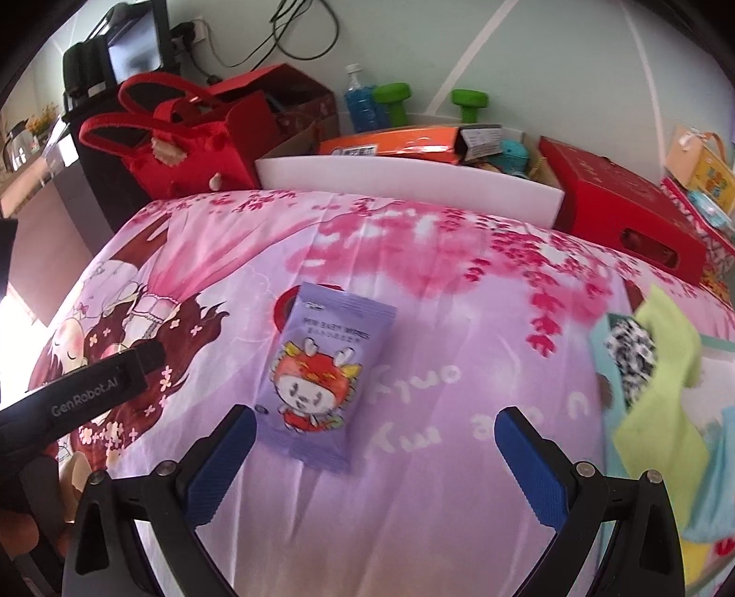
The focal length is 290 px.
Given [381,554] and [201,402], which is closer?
[381,554]

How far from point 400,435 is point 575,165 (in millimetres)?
449

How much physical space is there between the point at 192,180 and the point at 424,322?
1.497ft

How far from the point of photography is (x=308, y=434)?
5.22 inches

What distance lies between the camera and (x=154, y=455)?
0.129m

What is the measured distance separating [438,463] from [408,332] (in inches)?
3.47

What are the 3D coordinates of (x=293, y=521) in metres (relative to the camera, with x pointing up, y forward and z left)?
(-0.113, 0.111, 0.039)

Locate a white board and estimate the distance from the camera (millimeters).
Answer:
(405,180), 322 millimeters

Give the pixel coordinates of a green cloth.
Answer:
(663, 382)

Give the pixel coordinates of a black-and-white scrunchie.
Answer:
[632,358]

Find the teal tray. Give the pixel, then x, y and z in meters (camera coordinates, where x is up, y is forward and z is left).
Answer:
(602, 367), at (-0.044, 0.147, -0.164)

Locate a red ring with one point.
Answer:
[284, 307]

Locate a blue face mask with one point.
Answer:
(714, 484)

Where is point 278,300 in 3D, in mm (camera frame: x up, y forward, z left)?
(-1, 196, 63)

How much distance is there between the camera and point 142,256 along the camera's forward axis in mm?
273

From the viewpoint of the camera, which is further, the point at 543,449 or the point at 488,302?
the point at 488,302

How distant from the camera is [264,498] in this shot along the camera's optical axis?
0.390 feet

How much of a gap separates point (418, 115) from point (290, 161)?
337 millimetres

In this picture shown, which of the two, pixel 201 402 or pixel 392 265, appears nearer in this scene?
pixel 201 402

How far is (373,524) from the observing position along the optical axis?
110 mm

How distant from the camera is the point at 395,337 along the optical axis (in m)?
0.189

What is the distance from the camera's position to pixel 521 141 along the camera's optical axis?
1.541 feet

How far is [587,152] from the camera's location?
408mm
